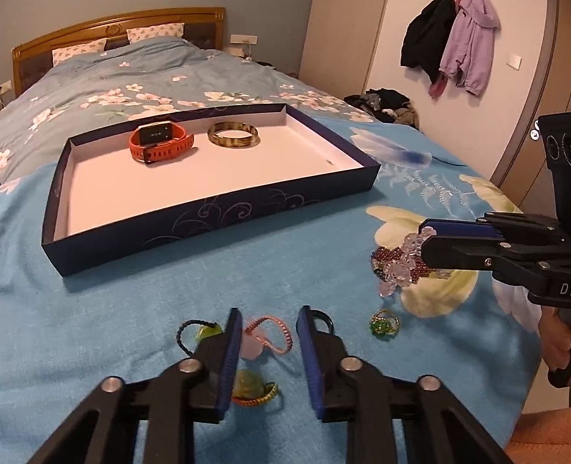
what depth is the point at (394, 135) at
The depth is 44.9cm.
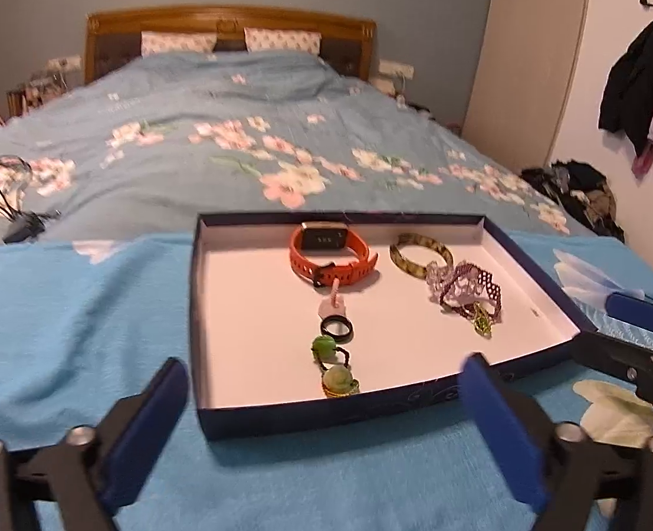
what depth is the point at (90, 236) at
The depth is 38.9cm.
